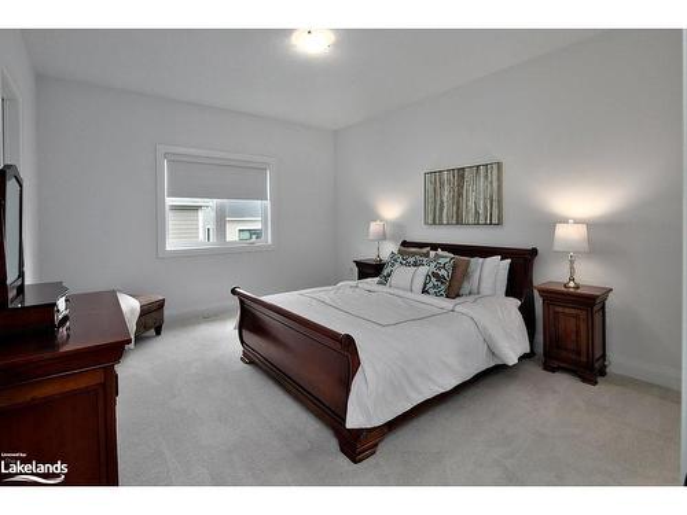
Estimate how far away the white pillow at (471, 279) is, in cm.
344.1
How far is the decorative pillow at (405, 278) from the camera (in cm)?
346.1
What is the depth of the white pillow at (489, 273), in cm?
339.8
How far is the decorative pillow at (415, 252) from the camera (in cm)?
407.2
